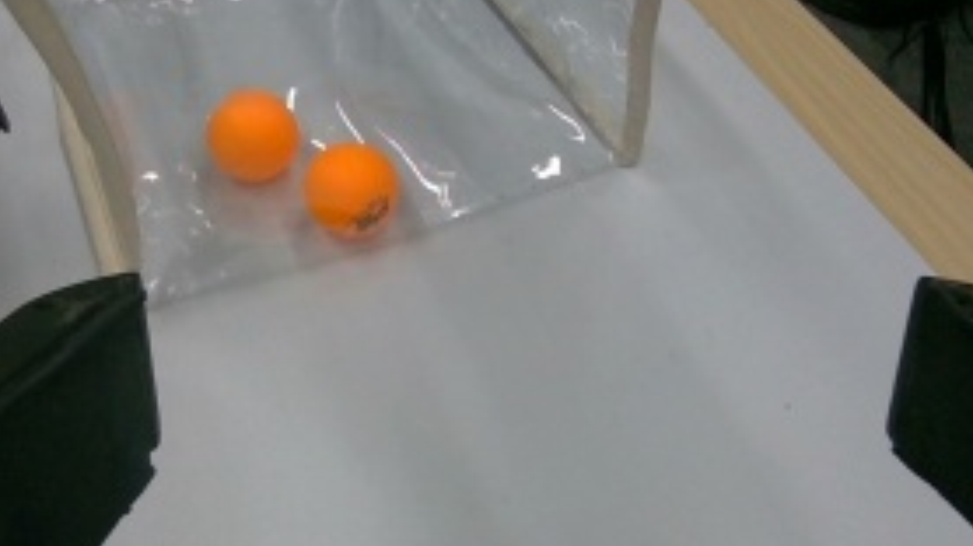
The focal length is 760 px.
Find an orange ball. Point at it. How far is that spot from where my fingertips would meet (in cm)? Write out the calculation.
Where the fingertips would meet: pixel (517, 298), depth ≈ 11.2 cm
Orange ball: pixel (250, 124), depth ≈ 33.3 cm
Forward = object depth − fingertip depth = 33.3 − 11.2 = 22.1 cm
Right of the fingertips ≈ -9.9 cm
Down from the fingertips ≈ -6.3 cm
Distance = √(forward² + right² + down²) = √(22.1² + (-9.9)² + (-6.3)²) = 25.0 cm
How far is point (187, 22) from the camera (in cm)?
40.1
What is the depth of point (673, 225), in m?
0.356
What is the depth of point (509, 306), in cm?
32.4
